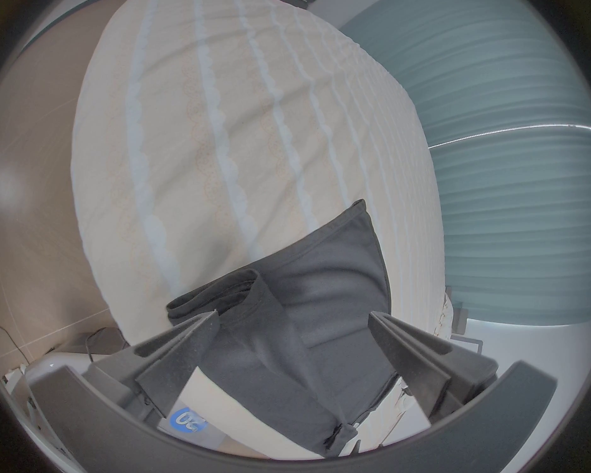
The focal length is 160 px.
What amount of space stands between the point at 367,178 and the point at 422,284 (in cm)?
51.2

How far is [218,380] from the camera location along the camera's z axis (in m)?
0.12

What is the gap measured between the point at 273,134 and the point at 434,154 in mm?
1553

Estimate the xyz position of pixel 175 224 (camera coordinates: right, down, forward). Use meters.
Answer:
(-0.095, -0.009, 0.112)

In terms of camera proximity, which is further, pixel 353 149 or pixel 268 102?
pixel 353 149

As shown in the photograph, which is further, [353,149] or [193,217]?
[353,149]

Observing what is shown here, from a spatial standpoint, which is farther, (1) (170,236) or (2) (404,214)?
(2) (404,214)

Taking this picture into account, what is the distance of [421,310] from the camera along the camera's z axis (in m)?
0.53

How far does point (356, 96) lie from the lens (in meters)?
0.28

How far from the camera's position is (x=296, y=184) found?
7.12 inches

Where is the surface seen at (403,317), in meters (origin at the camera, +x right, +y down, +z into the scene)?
(0.315, 0.233, 0.394)

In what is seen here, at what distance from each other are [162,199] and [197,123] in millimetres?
75

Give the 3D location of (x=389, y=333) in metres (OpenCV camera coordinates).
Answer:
(0.047, 0.048, 0.067)

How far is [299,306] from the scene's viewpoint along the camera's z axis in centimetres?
17.3

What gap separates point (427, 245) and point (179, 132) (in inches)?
30.30

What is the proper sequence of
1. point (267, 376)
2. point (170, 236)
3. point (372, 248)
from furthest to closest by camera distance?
1. point (372, 248)
2. point (267, 376)
3. point (170, 236)

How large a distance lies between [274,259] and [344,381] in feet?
0.90

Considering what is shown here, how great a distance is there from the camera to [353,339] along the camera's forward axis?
0.776ft

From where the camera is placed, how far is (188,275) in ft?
0.38

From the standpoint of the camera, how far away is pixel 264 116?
0.510ft

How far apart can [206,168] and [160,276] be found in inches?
3.86

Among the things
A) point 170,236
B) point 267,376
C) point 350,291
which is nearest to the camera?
point 170,236

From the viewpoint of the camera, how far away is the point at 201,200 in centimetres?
12.4
